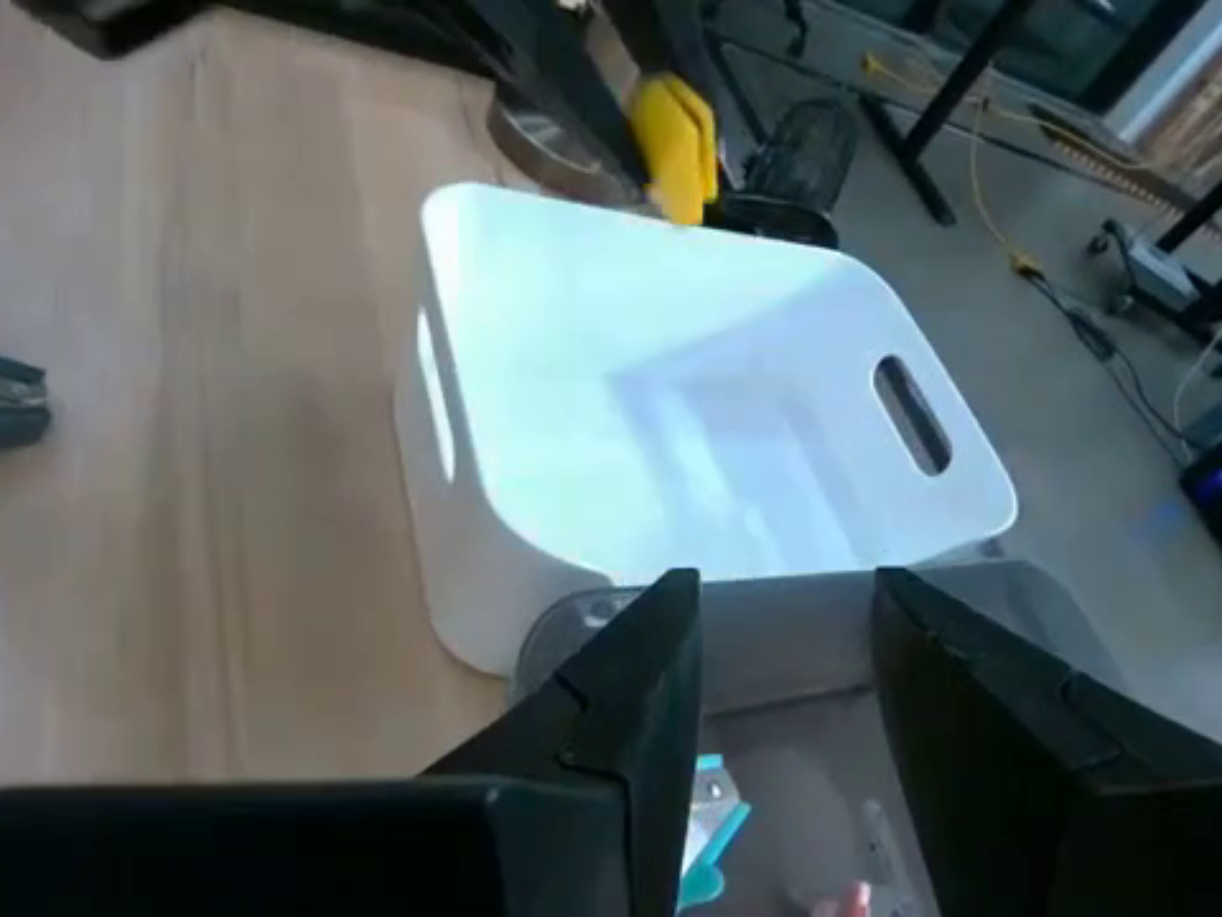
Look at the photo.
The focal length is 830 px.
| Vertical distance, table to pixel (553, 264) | 59 millimeters |
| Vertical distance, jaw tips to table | 156 millimeters |
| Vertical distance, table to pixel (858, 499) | 24 millimeters |
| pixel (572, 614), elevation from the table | 81 millimeters |
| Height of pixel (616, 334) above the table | 26 millimeters |
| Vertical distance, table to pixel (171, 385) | 0 millimeters |
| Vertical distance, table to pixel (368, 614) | 0 millimeters |
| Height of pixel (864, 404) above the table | 50 millimeters |
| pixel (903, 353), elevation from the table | 75 millimeters |
